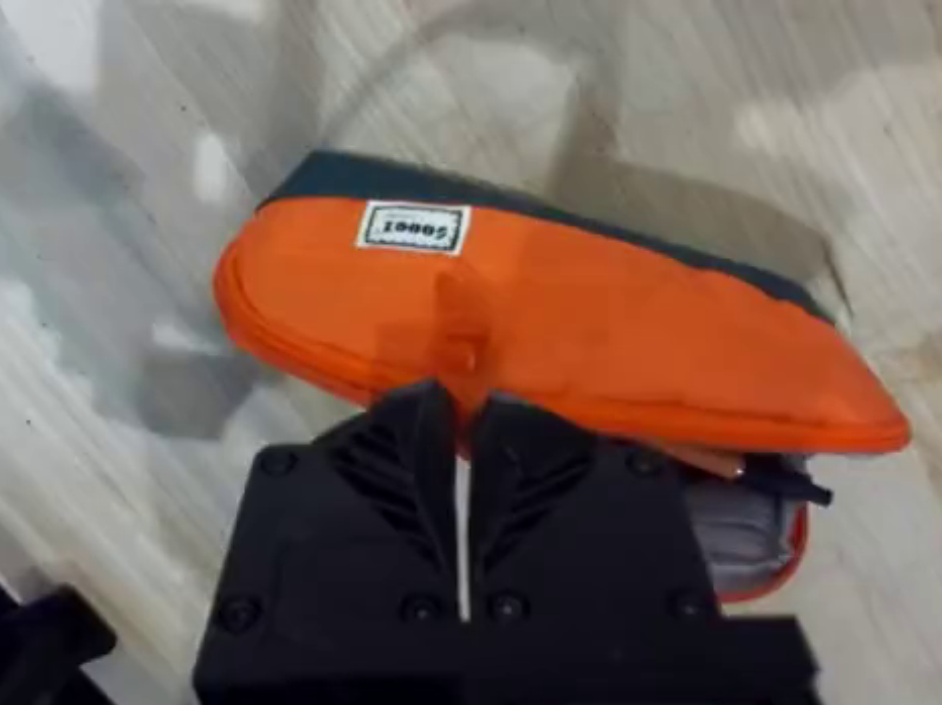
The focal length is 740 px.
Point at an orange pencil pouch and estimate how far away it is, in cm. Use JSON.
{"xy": [569, 334], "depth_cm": 22.8}
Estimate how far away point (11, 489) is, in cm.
38.3
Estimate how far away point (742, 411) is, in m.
0.22
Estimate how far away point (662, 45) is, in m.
0.26
